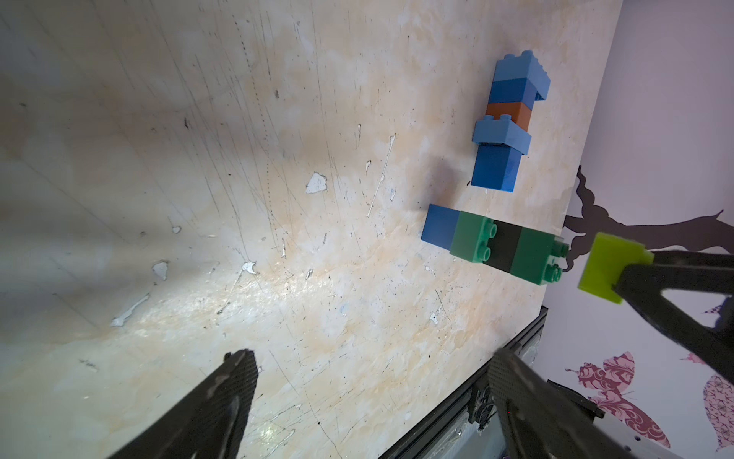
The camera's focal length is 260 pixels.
the lime oblong plastic brick located at [615, 252] horizontal offset from tool tip ... right 12.9 centimeters
Cam-frame end effector up/down to face the lime oblong plastic brick located at [615, 252] ... up
forward distance from the gripper tips along the approach axis to the lime oblong plastic brick located at [615, 252] ... 5.0 centimeters
